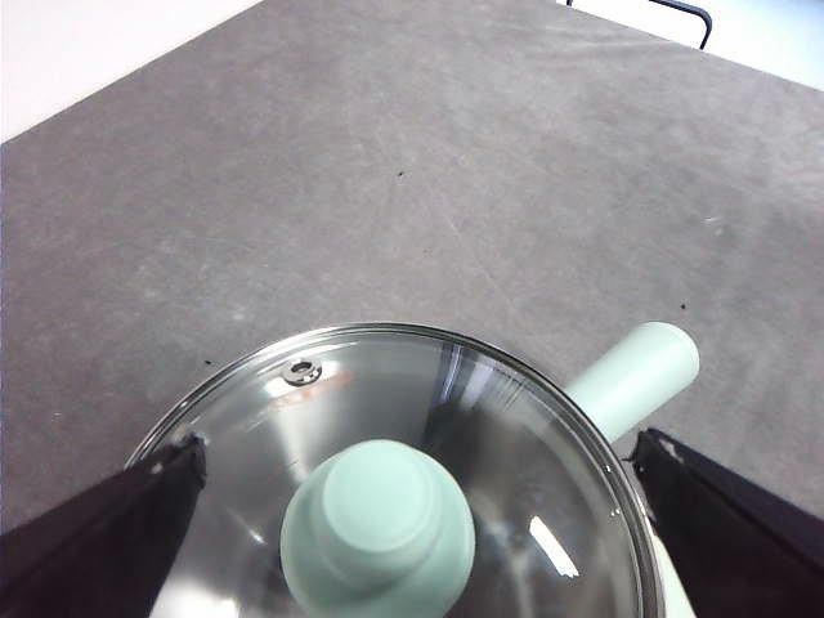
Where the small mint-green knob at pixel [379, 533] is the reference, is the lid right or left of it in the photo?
Right.
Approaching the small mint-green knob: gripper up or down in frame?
Down.
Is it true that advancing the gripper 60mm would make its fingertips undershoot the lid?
No.
